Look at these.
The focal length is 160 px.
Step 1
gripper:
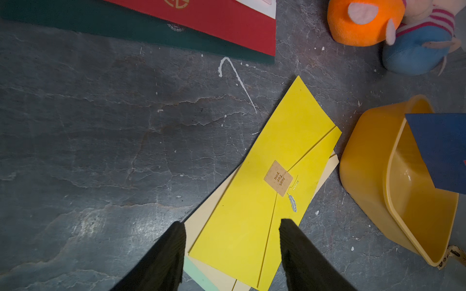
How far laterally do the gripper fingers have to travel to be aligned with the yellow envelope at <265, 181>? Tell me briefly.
3.9 cm right, more or less.
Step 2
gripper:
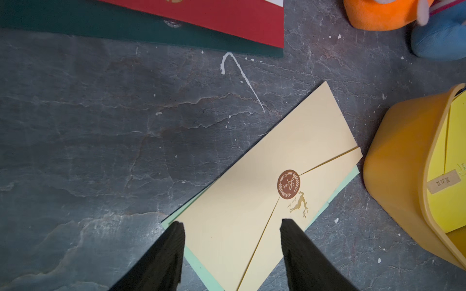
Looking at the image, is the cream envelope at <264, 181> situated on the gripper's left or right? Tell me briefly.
Right.
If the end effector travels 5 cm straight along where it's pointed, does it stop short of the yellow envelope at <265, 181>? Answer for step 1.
yep
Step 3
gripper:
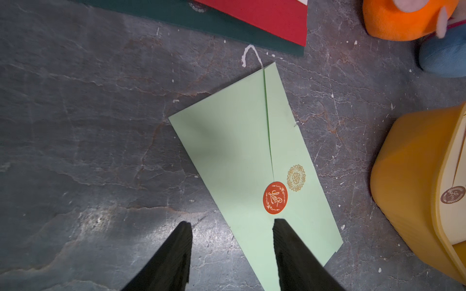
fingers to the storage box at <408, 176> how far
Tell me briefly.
Around 21.2 cm, I'd say.
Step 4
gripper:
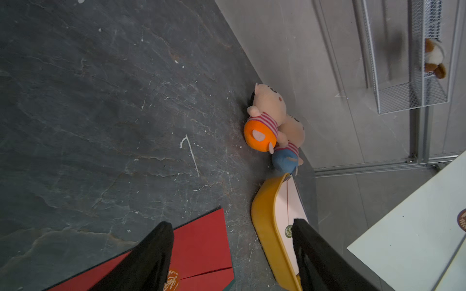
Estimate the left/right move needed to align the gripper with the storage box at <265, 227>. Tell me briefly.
Probably 6.7 cm right.
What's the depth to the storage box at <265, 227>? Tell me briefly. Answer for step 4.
It's about 33.1 cm away.
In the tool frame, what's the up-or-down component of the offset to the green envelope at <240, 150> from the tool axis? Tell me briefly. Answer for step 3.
1.2 cm up in the tool frame.
